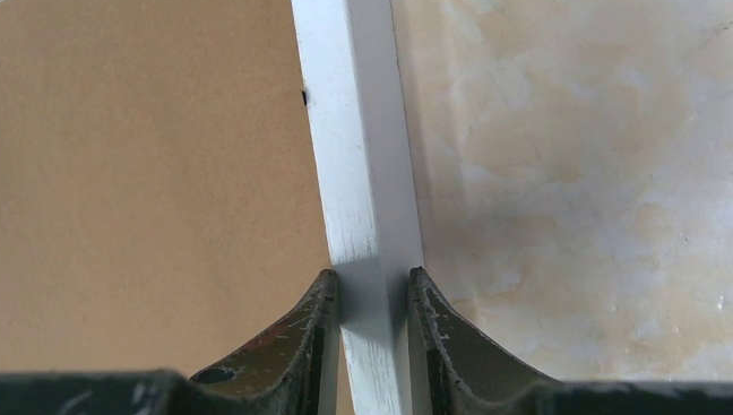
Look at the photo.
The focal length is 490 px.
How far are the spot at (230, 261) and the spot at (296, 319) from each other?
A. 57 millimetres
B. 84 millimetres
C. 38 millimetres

B

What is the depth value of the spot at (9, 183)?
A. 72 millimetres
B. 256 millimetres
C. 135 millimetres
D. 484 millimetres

B

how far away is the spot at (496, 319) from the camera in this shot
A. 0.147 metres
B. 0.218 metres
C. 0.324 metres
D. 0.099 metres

A

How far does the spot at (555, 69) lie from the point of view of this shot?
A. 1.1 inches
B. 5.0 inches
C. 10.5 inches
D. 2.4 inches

B

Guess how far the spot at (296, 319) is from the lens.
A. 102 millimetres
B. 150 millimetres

A

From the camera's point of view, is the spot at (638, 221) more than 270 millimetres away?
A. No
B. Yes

A

